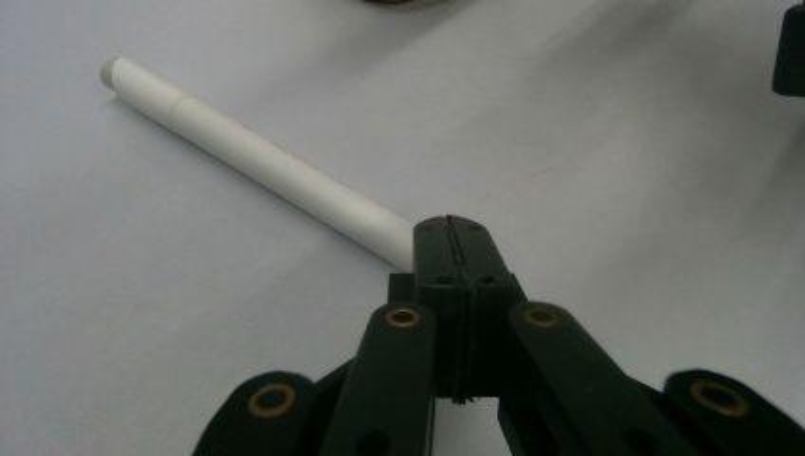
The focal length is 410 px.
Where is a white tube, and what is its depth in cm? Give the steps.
Location: (333, 204)
Endpoints: (251, 176), (271, 144)
Size in pixels = √((271 - 251)² + (176 - 144)²) = 38 px
Physical size ≈ 1.1 cm
Distance = focal length · physical size / size in pixels = 410 · 1.1 / 38 = 11.9 cm
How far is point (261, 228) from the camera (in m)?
0.12
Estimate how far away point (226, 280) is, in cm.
11.3
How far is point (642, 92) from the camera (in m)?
0.17
